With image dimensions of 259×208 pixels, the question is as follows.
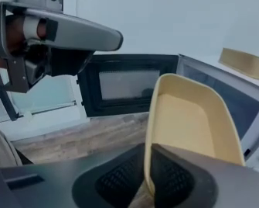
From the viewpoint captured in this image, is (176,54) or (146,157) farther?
(176,54)

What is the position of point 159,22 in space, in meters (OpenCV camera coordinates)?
(0.340, -0.975, 1.147)

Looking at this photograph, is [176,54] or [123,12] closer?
[176,54]

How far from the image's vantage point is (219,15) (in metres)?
0.56

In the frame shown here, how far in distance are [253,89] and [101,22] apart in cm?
122.2

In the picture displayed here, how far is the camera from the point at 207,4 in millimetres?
602

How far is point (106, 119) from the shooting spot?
1497mm

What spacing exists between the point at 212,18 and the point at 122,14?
85.7 centimetres

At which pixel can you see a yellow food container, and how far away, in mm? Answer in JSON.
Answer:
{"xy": [195, 120], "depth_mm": 178}

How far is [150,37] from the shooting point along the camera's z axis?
121.7cm

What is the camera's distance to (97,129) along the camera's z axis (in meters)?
1.36

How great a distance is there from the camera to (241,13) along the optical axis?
411mm

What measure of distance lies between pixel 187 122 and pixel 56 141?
140.7cm

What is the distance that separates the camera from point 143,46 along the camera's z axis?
124.5 centimetres

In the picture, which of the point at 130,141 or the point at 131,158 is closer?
the point at 131,158

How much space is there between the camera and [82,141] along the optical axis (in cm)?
121.5

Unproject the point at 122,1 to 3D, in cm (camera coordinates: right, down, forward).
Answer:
(-10.7, -100.8, 90.0)

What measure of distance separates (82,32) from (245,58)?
32.8 centimetres
